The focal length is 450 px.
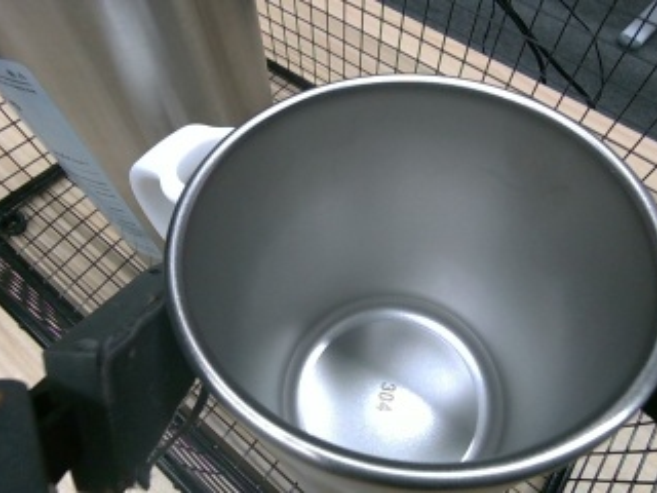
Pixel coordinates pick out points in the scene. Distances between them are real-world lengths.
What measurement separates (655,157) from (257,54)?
0.278m

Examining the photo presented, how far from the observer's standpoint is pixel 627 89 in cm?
115.9

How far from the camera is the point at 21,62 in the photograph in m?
0.116

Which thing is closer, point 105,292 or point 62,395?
point 62,395

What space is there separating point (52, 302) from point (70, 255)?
3.1cm

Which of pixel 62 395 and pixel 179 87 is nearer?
pixel 62 395

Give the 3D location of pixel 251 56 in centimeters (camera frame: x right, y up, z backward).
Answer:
(-2.5, 6.4, -15.1)

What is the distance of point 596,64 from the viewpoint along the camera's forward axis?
1.213 meters

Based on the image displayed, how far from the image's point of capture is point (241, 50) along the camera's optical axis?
14.4 centimetres

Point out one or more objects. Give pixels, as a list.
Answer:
- steel mug (411,298)

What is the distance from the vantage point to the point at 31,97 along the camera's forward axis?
0.420ft

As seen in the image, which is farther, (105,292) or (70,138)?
(105,292)

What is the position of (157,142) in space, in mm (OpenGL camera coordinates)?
(-53, 32, -143)

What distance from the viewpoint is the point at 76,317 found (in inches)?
9.21

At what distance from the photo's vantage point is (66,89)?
0.122 metres

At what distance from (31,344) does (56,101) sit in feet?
0.518

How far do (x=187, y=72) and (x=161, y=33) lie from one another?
0.014 meters

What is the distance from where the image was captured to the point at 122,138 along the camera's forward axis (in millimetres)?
139
